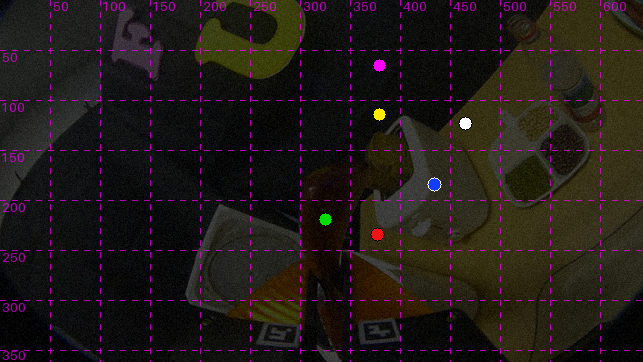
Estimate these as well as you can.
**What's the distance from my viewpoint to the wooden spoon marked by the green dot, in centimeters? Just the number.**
10.3

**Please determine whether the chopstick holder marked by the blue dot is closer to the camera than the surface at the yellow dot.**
yep

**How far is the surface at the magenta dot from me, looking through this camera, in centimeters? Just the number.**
59.3

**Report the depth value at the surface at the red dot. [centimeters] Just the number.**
71.3

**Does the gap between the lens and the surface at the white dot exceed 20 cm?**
yep

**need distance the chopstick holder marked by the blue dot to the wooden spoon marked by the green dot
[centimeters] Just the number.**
26.7

